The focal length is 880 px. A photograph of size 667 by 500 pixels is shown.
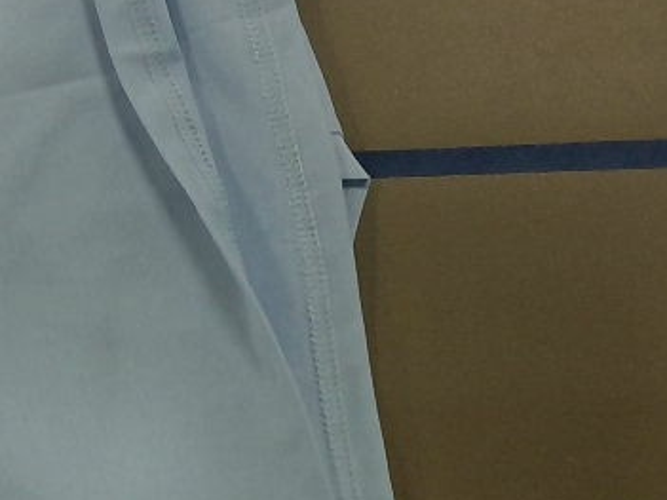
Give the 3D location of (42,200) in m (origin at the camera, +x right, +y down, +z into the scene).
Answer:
(-0.107, -0.018, 0.319)

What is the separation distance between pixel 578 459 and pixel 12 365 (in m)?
0.197

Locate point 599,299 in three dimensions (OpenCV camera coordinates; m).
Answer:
(0.088, 0.017, 0.296)

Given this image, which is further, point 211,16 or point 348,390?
point 211,16

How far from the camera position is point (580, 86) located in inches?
12.18

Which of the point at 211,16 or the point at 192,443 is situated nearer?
the point at 192,443

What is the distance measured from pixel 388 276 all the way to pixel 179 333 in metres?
0.076

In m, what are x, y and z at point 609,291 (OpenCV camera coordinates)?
(0.091, 0.014, 0.297)

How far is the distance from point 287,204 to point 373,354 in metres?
0.060

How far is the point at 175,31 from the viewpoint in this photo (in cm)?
32.5

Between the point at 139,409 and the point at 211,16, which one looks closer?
the point at 139,409

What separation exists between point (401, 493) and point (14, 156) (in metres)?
0.185

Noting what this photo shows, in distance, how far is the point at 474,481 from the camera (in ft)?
0.950

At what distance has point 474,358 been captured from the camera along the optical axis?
0.973 ft

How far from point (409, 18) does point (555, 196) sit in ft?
0.270

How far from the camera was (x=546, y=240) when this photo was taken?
301 mm

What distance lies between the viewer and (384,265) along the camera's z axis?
1.000 feet

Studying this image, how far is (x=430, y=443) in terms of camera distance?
29.3 centimetres

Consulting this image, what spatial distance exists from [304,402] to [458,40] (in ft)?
0.453

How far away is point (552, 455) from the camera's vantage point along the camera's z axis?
0.289 m

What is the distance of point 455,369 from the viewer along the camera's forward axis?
29.6cm
